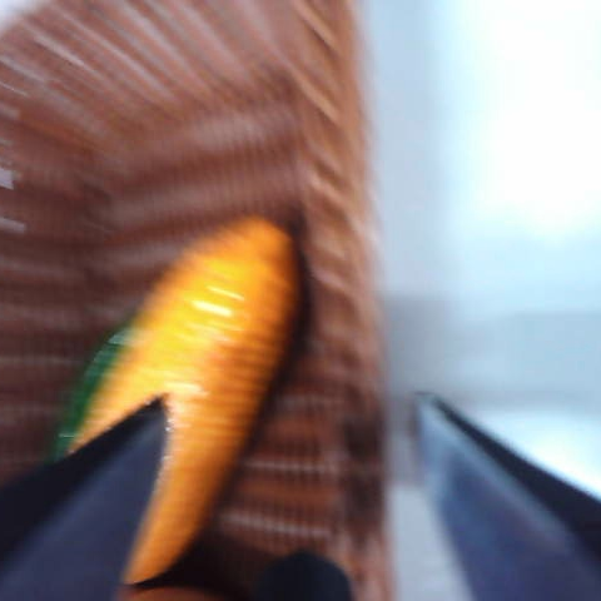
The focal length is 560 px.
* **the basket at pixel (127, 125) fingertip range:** 18 cm
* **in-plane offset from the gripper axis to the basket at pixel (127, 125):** 7 cm to the left, 5 cm up
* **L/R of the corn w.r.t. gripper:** left
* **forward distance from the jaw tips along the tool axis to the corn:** 5 cm
